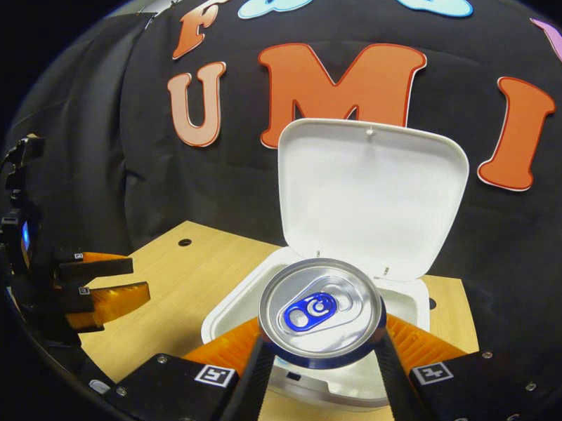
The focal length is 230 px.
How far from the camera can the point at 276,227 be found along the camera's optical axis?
66.6 centimetres

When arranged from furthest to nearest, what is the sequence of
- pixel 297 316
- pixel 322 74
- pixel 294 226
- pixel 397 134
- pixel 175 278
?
pixel 175 278, pixel 322 74, pixel 294 226, pixel 397 134, pixel 297 316

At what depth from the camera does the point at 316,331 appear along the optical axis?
99mm

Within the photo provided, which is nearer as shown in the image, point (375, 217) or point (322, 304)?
point (322, 304)

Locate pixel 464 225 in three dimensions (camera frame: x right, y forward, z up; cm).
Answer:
(43.6, 40.7, -3.8)

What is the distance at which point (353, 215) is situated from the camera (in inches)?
8.87

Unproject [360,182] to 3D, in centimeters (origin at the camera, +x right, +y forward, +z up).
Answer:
(7.5, 20.5, 3.1)

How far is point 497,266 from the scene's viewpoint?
0.39 meters

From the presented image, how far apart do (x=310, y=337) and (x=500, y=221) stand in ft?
1.86

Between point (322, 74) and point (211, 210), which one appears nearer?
point (322, 74)

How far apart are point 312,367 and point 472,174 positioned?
499mm

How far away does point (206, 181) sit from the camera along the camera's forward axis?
684mm

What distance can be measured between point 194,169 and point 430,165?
2.206ft

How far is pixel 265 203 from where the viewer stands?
0.63 metres

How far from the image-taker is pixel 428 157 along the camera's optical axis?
15.6 centimetres

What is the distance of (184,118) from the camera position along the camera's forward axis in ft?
1.97

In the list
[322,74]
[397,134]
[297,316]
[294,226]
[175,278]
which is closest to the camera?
[297,316]

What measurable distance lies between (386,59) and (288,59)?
0.20 meters

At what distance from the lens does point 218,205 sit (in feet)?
2.36

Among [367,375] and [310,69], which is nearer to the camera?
[367,375]

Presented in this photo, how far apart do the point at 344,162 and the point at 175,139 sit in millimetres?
644

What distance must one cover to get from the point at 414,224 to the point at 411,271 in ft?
0.22

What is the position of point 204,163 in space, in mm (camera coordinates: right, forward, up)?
(-239, 650, 161)
